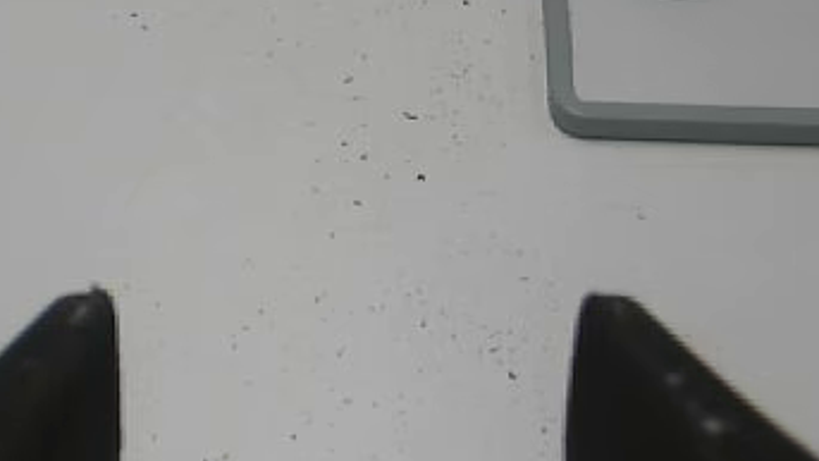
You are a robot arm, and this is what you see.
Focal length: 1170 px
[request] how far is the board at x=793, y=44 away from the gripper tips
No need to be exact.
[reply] approx. 33 cm
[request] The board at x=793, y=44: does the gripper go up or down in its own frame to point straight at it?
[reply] down
